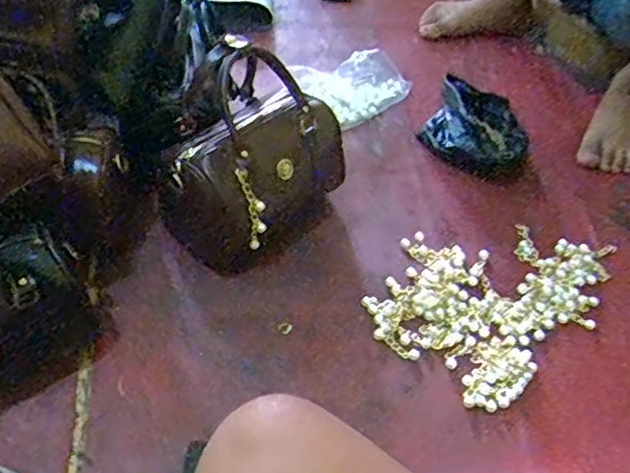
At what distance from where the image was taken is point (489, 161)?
3.378ft

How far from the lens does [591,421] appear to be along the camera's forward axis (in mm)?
769

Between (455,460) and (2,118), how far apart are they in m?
0.572

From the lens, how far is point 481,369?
2.560 ft

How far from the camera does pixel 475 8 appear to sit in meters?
1.344

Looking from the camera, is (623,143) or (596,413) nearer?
(596,413)

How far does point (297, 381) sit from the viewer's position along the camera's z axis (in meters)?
0.748

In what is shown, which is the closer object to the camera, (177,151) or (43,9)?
(43,9)

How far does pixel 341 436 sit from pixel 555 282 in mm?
468

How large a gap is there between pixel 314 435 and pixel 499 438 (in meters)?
0.290

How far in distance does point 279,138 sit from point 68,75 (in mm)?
271

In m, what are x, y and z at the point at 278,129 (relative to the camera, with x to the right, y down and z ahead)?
(-0.047, -0.138, 0.858)

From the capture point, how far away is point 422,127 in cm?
111.8

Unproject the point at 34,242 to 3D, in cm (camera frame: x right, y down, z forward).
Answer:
(-27.1, 0.6, 63.1)

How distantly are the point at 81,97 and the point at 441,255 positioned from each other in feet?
1.629

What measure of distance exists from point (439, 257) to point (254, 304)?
265mm

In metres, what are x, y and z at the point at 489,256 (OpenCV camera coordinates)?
(0.236, 0.027, 0.914)

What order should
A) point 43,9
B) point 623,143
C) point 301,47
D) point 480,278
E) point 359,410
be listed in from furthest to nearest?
point 301,47 → point 623,143 → point 480,278 → point 359,410 → point 43,9

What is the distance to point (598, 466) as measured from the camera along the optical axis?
0.730 metres

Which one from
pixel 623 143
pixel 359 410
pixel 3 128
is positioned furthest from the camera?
pixel 623 143

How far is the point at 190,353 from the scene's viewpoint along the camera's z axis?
0.744 m

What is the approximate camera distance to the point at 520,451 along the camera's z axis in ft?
2.389
